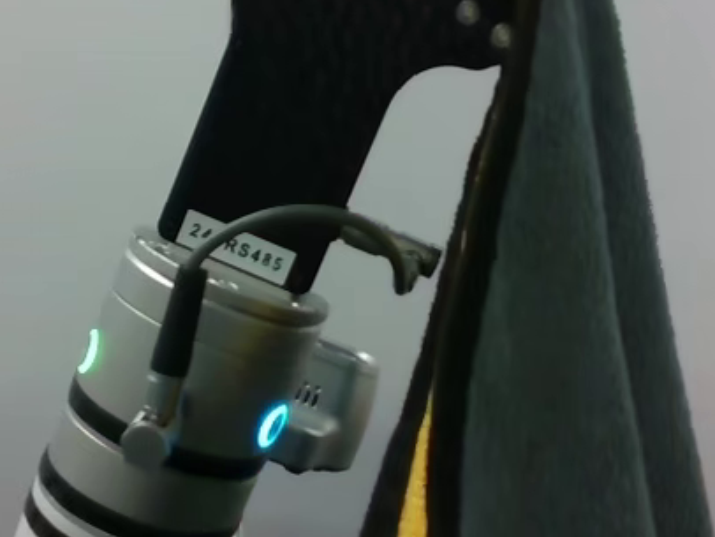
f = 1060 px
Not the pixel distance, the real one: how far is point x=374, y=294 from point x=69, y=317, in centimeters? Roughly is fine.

17

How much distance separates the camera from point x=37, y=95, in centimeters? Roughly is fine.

58

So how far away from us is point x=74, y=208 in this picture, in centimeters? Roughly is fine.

58

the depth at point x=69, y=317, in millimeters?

576

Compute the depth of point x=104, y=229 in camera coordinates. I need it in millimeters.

579

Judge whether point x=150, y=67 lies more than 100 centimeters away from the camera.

No.

